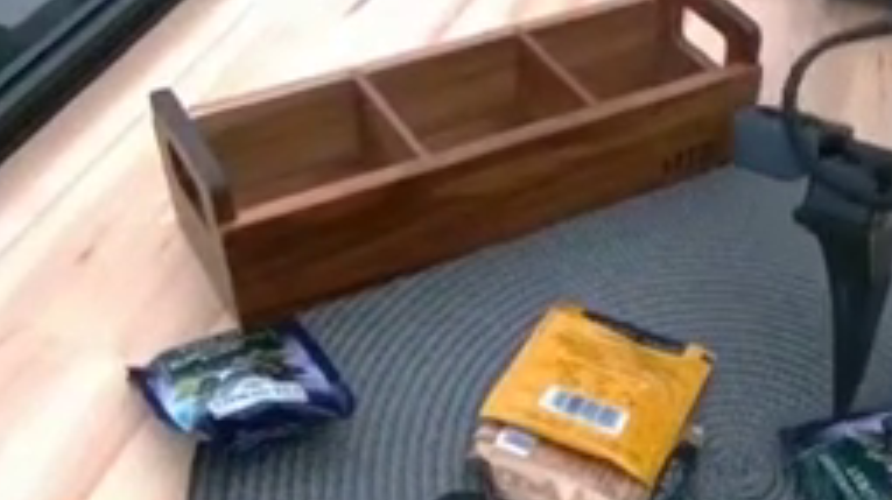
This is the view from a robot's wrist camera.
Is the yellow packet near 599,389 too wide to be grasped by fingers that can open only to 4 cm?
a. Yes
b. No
a. Yes
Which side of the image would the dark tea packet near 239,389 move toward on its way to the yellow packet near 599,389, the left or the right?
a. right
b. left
a. right
